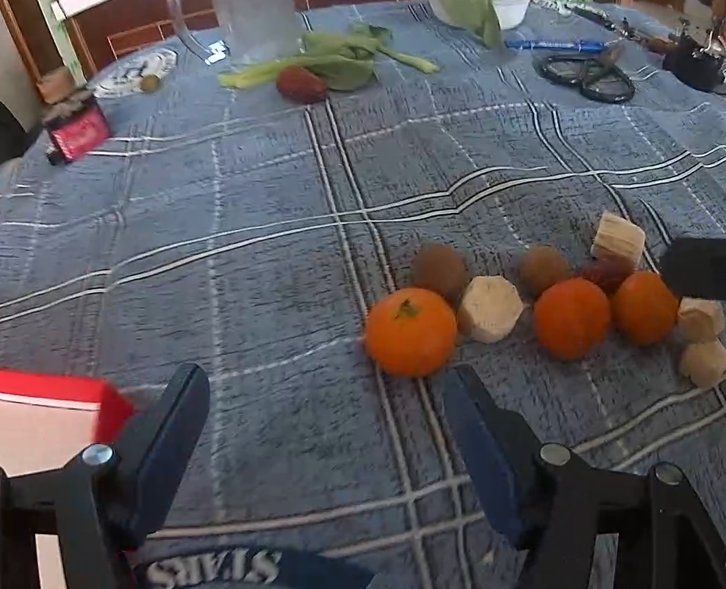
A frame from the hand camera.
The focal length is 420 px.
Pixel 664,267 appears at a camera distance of 105 millimeters.
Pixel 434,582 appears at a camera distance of 111 millimeters.
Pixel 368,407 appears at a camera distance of 154 millimeters.
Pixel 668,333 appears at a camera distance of 154 millimeters.
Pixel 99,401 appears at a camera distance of 133 millimeters.
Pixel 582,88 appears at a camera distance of 289 millimeters.
